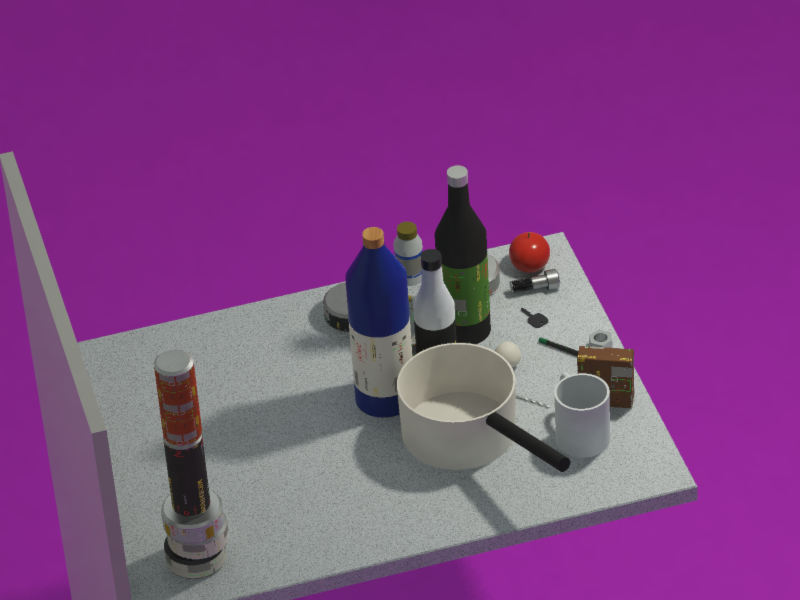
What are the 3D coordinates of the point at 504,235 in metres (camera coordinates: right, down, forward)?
(0.196, -0.121, 6.368)

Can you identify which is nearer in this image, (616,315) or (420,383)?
(420,383)

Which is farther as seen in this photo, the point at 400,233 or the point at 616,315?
the point at 616,315

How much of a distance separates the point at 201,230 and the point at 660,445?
1.749m

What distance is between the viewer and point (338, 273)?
6.309 m

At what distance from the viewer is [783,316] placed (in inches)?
242.16

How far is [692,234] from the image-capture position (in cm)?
634.1

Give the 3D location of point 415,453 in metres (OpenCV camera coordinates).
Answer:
(0.022, 0.220, 4.884)

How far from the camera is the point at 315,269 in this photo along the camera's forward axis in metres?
6.321

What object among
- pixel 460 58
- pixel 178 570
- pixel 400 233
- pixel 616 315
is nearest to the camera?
pixel 178 570

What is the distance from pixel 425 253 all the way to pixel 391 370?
177 mm

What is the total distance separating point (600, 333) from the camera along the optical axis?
16.570ft

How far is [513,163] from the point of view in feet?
21.430

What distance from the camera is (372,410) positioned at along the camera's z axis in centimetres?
495.4

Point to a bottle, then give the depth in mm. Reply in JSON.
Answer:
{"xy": [464, 260], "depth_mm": 4962}

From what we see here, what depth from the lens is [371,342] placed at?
191.56 inches

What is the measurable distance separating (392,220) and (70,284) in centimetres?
61.8

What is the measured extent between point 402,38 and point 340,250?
0.673 m

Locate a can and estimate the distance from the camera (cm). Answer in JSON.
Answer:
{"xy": [187, 478], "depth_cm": 461.7}
